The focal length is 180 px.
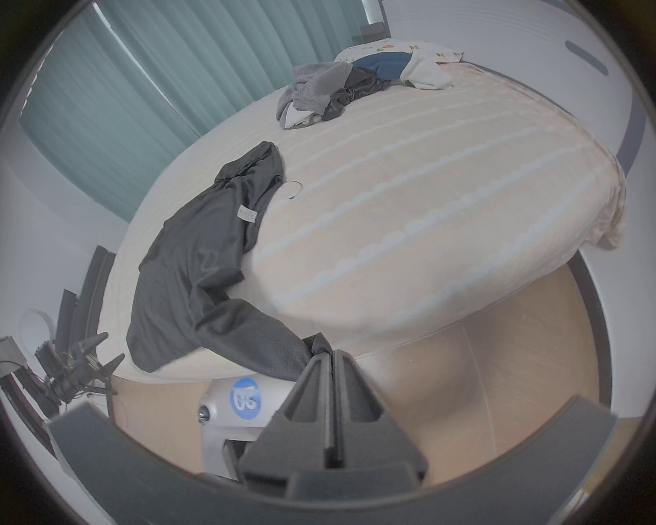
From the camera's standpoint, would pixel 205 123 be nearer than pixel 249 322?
No

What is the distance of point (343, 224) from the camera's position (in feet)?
0.696

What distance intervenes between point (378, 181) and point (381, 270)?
129mm

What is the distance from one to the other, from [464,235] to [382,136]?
0.227m

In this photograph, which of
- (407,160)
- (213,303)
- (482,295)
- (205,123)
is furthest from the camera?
(205,123)

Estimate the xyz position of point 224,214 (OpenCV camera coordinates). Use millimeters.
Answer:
(-189, -89, 291)

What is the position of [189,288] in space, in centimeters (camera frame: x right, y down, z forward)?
(-21.9, 4.1, 23.6)

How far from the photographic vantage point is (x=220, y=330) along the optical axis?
0.528ft

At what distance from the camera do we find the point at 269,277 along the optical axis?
215 mm

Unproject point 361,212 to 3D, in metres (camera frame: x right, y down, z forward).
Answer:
(0.043, -0.062, 0.210)

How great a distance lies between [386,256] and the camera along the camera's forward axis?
0.178 m

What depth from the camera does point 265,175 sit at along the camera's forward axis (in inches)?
12.15

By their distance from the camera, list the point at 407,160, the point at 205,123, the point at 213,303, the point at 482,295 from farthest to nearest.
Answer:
the point at 205,123
the point at 407,160
the point at 213,303
the point at 482,295

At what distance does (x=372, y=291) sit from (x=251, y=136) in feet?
1.986

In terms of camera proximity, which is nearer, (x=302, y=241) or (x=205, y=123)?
(x=302, y=241)

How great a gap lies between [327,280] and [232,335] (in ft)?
0.376

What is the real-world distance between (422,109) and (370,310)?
42.0 cm

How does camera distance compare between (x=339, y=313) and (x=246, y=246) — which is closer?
(x=339, y=313)

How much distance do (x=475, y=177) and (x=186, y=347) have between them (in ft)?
1.558

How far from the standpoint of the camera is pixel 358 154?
26.1 cm

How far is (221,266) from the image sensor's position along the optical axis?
0.732ft

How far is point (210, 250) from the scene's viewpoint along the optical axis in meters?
0.247

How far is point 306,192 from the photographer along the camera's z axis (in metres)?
0.258
